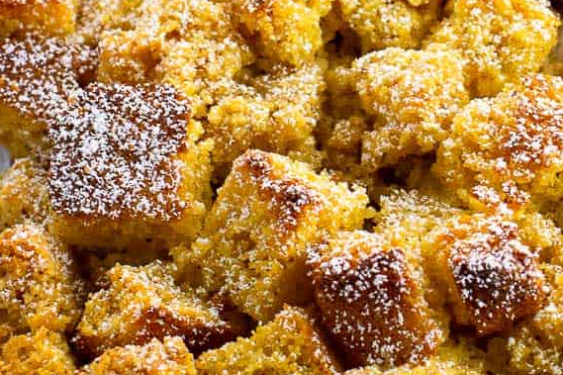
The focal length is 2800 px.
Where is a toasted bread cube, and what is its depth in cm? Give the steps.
Pixel: (269, 232)
Opposite edges: (210, 291), (325, 173)
Apparent size = sqrt((325 - 210)**2 + (291 - 173)**2) = 165 px
Physical size ~ 2.9 cm
Distance from the camera = focal length * physical size / apparent size = 2800 * 2.9 / 165 = 49.2 cm
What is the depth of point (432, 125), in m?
0.504
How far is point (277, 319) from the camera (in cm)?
48.3
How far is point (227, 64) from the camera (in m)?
0.515
